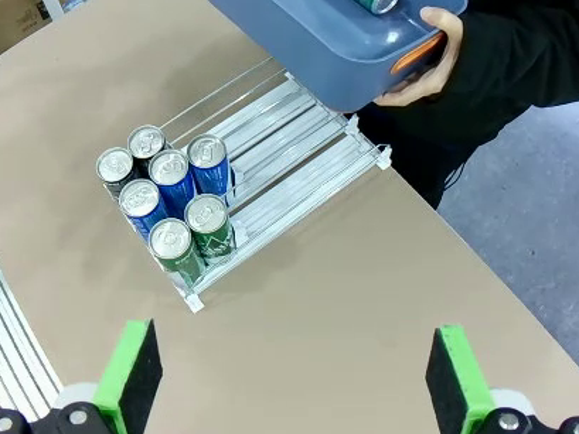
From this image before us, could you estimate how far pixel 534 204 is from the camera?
1.769m

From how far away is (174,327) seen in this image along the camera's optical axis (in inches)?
27.26

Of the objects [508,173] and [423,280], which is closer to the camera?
[423,280]

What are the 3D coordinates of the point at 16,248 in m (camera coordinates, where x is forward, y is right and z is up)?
(0.736, -0.436, -0.054)

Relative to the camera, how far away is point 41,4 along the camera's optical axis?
1808 mm

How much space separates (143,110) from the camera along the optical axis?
0.835m

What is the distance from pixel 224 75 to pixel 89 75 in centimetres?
25.5

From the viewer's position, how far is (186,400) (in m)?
0.653

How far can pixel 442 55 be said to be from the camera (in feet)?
1.762

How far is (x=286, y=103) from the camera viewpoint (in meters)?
0.836

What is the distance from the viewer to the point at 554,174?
181.7 cm

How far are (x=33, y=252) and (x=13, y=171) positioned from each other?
16.2 cm

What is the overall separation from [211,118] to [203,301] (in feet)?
1.013

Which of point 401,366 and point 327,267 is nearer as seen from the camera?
point 401,366

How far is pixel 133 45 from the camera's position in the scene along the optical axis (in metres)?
0.896

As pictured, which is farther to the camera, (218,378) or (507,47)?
(218,378)

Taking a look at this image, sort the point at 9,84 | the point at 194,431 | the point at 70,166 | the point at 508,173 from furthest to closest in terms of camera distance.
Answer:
the point at 508,173 > the point at 9,84 > the point at 70,166 > the point at 194,431

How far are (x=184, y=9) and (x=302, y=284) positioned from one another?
593 millimetres

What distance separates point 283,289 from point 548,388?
0.418 metres

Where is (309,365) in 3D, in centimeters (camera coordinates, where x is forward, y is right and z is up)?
(67.3, 2.7, -20.2)

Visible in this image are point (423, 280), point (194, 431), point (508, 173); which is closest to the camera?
point (194, 431)

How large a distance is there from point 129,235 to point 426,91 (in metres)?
0.474

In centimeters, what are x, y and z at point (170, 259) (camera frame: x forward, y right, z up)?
(59.1, -14.0, -5.1)
